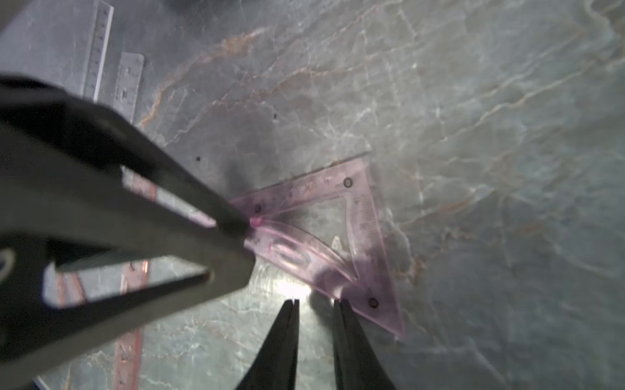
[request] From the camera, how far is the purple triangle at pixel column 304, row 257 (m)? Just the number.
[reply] 0.107
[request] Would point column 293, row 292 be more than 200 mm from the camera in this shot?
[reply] no
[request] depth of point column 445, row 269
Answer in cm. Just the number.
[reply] 8.3
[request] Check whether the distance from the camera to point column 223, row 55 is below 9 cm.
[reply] no
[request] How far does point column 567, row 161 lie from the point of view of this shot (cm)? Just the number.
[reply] 7.0
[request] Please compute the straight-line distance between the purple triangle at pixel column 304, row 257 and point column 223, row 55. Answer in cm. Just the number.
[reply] 12.2
